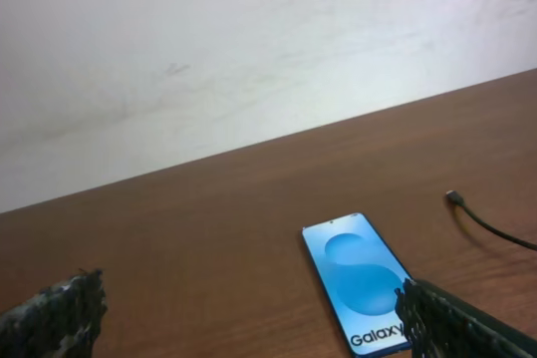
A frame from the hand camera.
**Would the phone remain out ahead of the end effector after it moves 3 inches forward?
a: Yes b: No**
a

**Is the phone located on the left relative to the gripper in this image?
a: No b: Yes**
a

